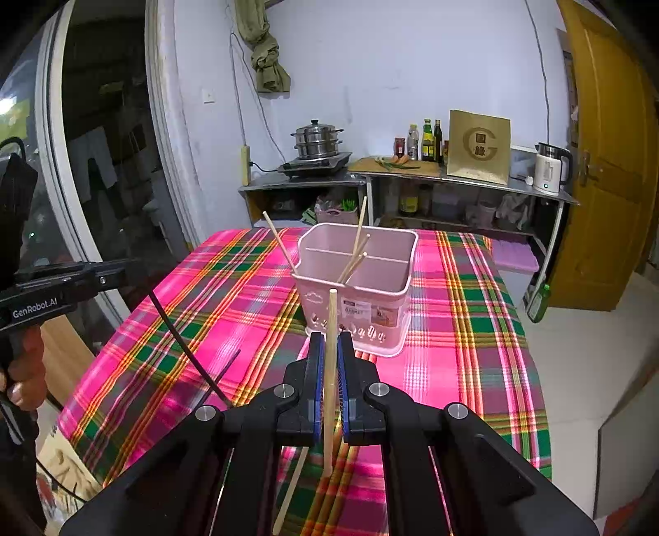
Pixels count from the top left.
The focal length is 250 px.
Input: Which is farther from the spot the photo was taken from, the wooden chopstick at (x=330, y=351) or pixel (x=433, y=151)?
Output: pixel (x=433, y=151)
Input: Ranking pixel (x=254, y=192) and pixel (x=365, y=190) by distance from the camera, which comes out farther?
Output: pixel (x=254, y=192)
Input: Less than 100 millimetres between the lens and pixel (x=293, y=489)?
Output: no
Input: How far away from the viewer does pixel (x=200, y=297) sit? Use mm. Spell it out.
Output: four hundred eighty-eight millimetres
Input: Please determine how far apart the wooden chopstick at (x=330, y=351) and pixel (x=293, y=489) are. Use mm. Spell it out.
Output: two hundred one millimetres
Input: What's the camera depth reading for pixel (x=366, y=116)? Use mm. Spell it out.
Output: one thousand three hundred twenty-one millimetres
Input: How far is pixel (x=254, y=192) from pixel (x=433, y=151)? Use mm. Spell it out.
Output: one thousand eighty-seven millimetres
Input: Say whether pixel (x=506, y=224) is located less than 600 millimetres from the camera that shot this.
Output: no
